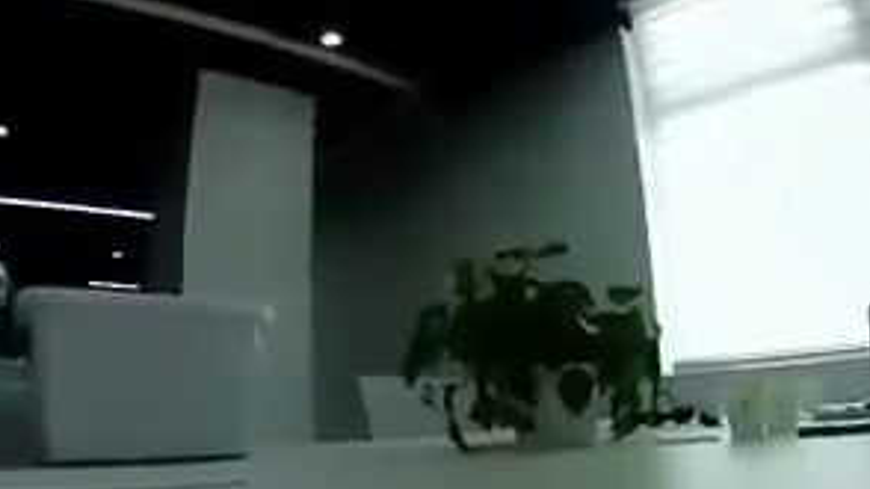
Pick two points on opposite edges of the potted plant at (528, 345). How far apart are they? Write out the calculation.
True size ≈ 38.8 cm
Opposite edges: (409, 345), (658, 345)
Size in pixels = 658 - 409 = 249 px
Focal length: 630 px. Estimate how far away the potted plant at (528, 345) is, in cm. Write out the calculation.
Distance = focal length * true size / size in pixels = 630 * 38.8 / 249 = 98.2 cm
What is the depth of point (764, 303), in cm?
222.3
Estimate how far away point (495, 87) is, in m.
3.294
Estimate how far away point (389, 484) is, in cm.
59.7
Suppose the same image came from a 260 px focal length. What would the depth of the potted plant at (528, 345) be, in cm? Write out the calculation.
Distance = focal length * true size / size in pixels = 260 * 38.8 / 249 = 40.5 cm
